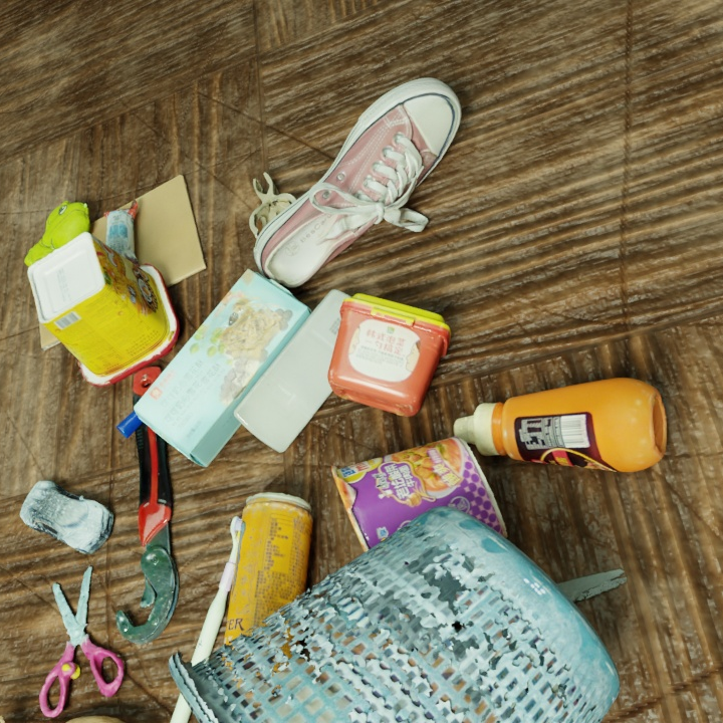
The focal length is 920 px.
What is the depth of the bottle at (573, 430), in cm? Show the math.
Opposite edges: (453, 424), (667, 424)
Physical size ≈ 15.8 cm
Size in pixels = 667 - 453 = 214 px
Distance = focal length × physical size / size in pixels = 920 × 15.8 / 214 = 67.9 cm
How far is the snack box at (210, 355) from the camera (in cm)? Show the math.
Opposite edges: (289, 291), (165, 441)
Physical size ≈ 17.8 cm
Size in pixels = √((289 - 165)² + (441 - 291)²) = 195 px
Distance = focal length × physical size / size in pixels = 920 × 17.8 / 195 = 84.0 cm
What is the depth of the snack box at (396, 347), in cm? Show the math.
Opposite edges: (339, 326), (445, 354)
Physical size ≈ 9.1 cm
Size in pixels = √((445 - 339)² + (354 - 326)²) = 110 px
Distance = focal length × physical size / size in pixels = 920 × 9.1 / 110 = 76.1 cm
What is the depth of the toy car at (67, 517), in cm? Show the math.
Opposite edges: (26, 495), (108, 536)
Physical size ≈ 8.7 cm
Size in pixels = √((108 - 26)² + (536 - 495)²) = 92 px
Distance = focal length × physical size / size in pixels = 920 × 8.7 / 92 = 87.0 cm
